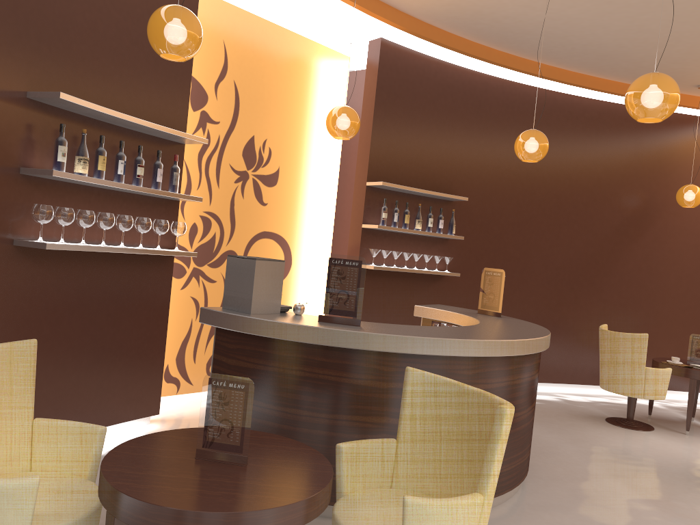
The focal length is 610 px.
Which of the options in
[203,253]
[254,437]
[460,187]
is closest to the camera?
[254,437]

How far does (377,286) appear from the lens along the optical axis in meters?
6.59

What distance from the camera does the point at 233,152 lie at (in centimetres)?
603

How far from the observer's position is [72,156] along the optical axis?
153 inches

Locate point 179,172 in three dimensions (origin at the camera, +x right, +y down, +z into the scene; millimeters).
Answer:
(-1277, -673, 4538)

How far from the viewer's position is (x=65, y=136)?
3831mm

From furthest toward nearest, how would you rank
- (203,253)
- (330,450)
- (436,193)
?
(436,193) → (203,253) → (330,450)

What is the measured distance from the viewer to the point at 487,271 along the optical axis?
537 centimetres

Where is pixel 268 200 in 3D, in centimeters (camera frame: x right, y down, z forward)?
(-86, -65, 641)

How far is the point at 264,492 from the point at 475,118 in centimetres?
594

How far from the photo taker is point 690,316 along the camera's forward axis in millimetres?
8174

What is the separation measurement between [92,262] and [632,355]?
16.8 feet

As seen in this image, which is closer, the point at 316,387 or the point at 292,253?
the point at 316,387

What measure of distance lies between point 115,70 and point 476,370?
3.11m

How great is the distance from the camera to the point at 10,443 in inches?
101

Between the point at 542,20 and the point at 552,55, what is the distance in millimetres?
1011

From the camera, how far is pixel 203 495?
6.65ft

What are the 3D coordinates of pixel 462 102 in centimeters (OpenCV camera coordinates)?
(131, -186, 708)

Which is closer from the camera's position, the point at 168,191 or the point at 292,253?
the point at 168,191

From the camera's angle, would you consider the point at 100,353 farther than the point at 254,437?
Yes

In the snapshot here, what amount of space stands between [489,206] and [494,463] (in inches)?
213

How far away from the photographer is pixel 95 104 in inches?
146

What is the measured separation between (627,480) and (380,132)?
398 centimetres
